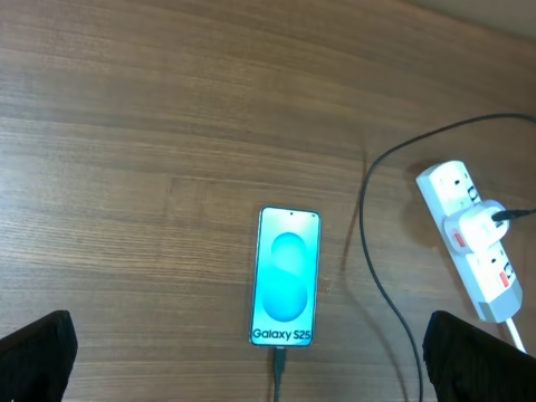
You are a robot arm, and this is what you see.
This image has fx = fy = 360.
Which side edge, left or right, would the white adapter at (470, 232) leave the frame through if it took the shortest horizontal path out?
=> right
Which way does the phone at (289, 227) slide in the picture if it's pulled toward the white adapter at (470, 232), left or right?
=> right
